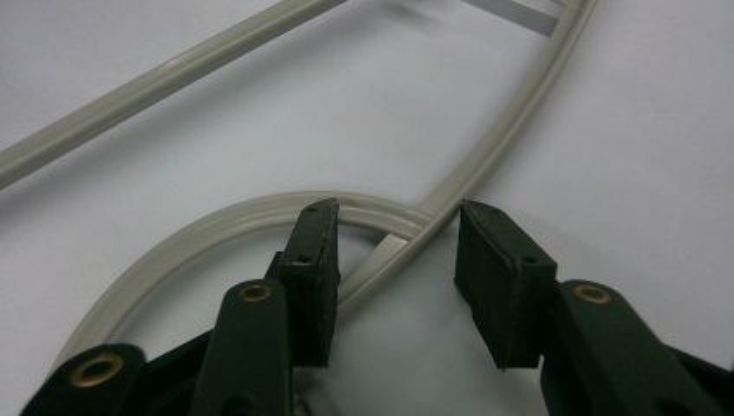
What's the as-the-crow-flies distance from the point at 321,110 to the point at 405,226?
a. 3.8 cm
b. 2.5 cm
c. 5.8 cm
c
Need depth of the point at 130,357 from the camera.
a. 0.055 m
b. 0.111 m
a
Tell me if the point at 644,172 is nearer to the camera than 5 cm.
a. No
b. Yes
a
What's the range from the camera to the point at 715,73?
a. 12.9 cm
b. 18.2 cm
a
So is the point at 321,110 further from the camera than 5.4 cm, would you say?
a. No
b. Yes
b
